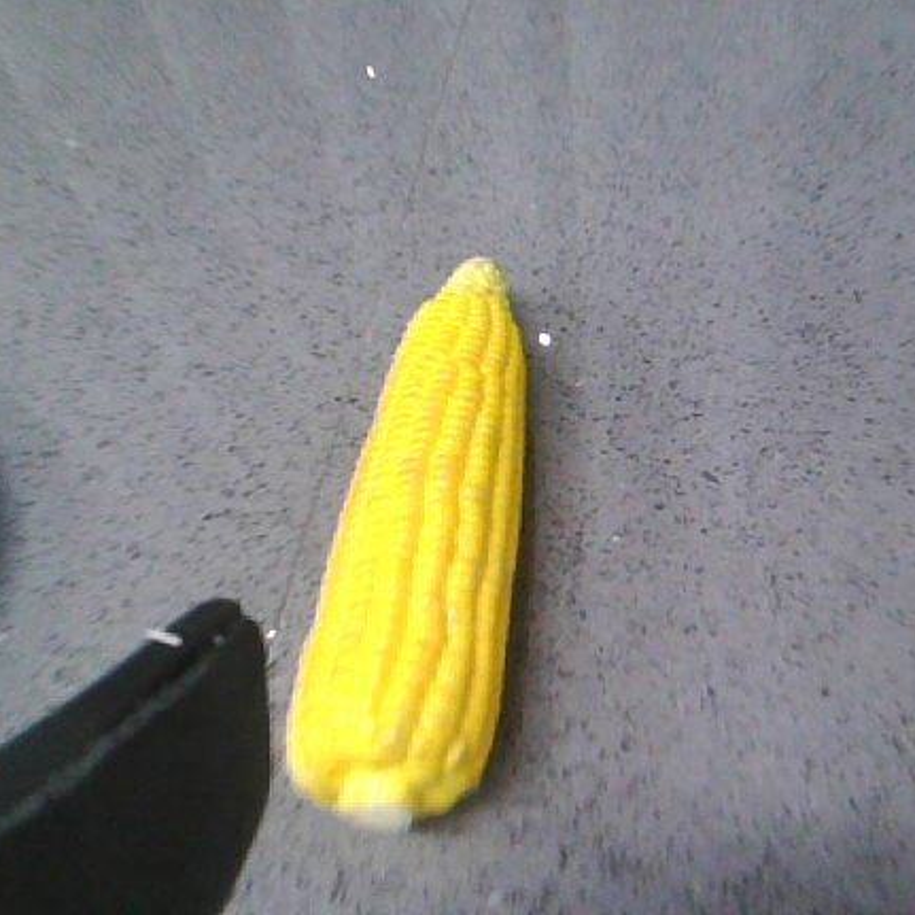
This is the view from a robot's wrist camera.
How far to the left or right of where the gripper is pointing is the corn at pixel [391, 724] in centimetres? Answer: 4.7 to the left
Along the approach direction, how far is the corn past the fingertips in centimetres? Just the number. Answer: 9.2
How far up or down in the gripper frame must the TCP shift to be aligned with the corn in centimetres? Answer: 8.2 down
